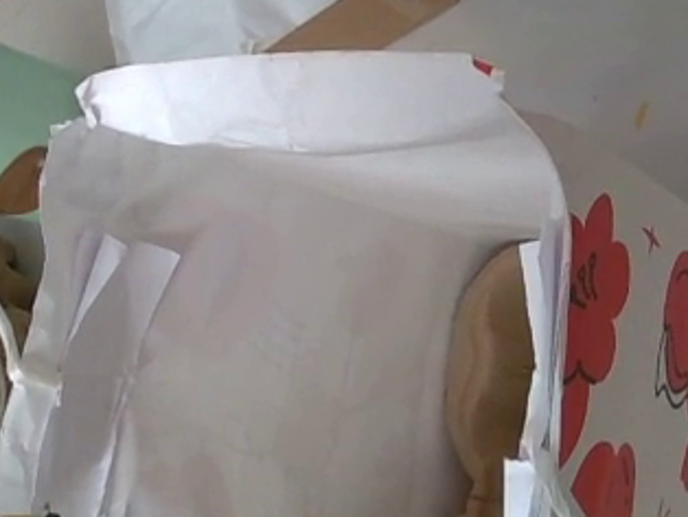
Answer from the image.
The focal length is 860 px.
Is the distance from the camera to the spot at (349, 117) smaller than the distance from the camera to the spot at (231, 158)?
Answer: yes
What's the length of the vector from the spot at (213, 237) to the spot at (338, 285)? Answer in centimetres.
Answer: approx. 6.8cm
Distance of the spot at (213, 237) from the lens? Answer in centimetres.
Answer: approx. 24.6cm
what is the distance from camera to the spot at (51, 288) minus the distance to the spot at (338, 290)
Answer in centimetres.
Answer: approx. -10.4cm
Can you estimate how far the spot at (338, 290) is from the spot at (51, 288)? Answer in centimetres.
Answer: approx. 12.3cm
